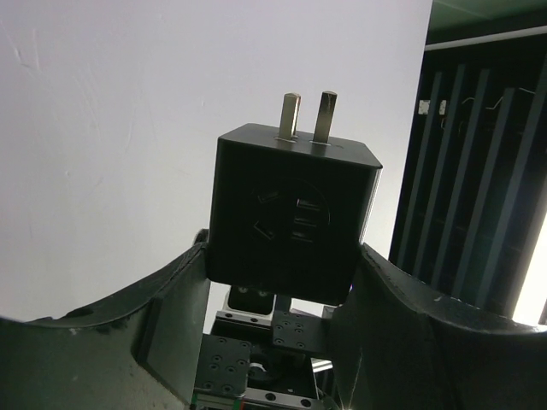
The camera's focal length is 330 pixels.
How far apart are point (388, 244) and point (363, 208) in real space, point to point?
33.9 in

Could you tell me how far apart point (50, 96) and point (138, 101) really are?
Around 5.0 in.

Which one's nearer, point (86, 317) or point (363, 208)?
Should be point (86, 317).

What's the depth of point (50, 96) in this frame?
The camera is 20.4 in from point (50, 96).

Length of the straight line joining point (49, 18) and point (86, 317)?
It comes to 23.7 in.

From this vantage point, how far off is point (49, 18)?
Depth: 19.4 in.

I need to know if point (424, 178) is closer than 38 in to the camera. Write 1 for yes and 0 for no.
0

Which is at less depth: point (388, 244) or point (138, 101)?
It looks like point (138, 101) is nearer.

